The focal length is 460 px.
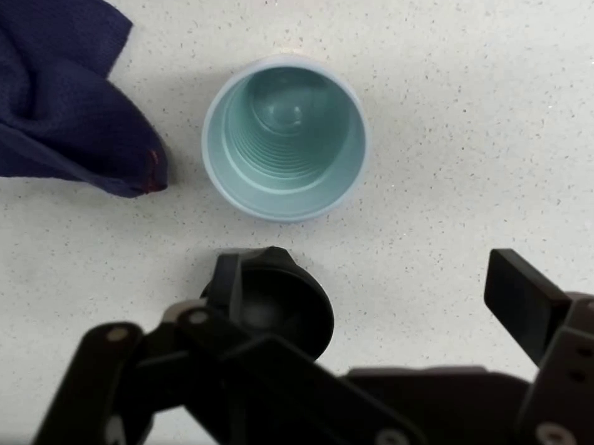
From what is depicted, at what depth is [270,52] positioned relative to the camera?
0.366 meters

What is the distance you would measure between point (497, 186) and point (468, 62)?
113 mm

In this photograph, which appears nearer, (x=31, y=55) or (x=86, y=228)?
(x=31, y=55)

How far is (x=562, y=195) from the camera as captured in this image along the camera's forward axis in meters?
0.417

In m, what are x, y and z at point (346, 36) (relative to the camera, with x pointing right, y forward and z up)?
(0.038, 0.360, 0.145)

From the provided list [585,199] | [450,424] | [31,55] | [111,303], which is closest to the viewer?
[450,424]

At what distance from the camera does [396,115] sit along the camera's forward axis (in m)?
0.387

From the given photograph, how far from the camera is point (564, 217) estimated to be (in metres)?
0.426

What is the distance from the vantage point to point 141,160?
0.376 metres

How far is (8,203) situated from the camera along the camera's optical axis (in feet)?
1.404

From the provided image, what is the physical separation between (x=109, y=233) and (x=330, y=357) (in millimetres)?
266

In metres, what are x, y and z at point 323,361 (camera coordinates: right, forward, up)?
(0.028, 0.505, -0.153)

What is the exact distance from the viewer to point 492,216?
427mm

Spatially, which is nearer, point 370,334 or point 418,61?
point 418,61

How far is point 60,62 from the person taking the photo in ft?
1.157

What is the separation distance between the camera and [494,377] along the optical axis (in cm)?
9.6

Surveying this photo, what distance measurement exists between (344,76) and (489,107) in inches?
4.80

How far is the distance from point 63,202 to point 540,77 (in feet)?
1.405

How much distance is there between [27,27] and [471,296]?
45.9 cm

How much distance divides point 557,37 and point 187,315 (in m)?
0.372

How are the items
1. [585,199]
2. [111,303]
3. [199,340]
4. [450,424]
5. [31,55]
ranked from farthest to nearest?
[111,303] > [585,199] > [31,55] > [199,340] > [450,424]

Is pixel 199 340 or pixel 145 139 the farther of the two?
pixel 145 139

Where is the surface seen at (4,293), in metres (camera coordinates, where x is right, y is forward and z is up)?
(-0.311, 0.475, -0.075)
